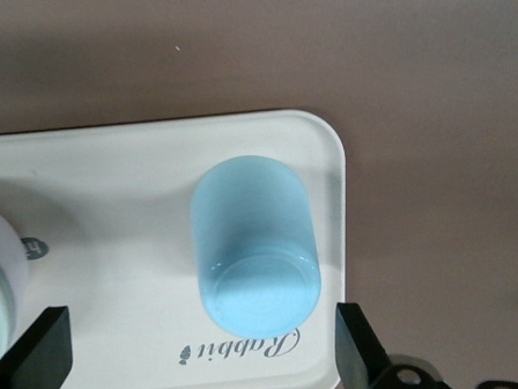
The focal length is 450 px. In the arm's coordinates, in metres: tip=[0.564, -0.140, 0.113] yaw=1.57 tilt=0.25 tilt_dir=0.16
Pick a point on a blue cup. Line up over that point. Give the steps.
Blue cup: pixel (251, 220)
Where the gripper would land: (207, 253)
Error right in the picture ≈ 0.020 m
Error up in the picture ≈ 0.009 m
Picture right, in the arm's axes = (cos(yaw), sin(yaw)) = (cos(1.57), sin(1.57)) = (0.001, 1.000)
Picture up, in the arm's axes = (-sin(yaw), cos(yaw)) = (-1.000, 0.001)
Move = error right * picture right + error up * picture up = 0.020 * (0.001, 1.000) + 0.009 * (-1.000, 0.001) = (-0.009, 0.020) m
Target = tip + move = (0.564, -0.140) + (-0.009, 0.020) = (0.555, -0.120) m
Distance to move = sqrt((-0.009)^2 + 0.020^2) = 0.022 m
Lined up to begin with (within 0.02 m)? 0.022 >= 0.02, so no
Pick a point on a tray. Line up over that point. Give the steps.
Tray: pixel (95, 197)
Where the gripper would land: (207, 253)
Error right in the picture ≈ -0.071 m
Error up in the picture ≈ -0.008 m (as if seen from straight overhead; perspective puts the point's pixel above the landing spot)
Picture right, in the arm's axes = (cos(yaw), sin(yaw)) = (cos(1.57), sin(1.57)) = (0.001, 1.000)
Picture up, in the arm's axes = (-sin(yaw), cos(yaw)) = (-1.000, 0.001)
Move = error right * picture right + error up * picture up = -0.071 * (0.001, 1.000) + (-0.008) * (-1.000, 0.001) = (0.008, -0.071) m
Target = tip + move = (0.564, -0.140) + (0.008, -0.071) = (0.572, -0.211) m
Distance to move = sqrt(0.008^2 + (-0.071)^2) = 0.071 m
Lined up to begin with (within 0.02 m)? 0.071 >= 0.02, so no
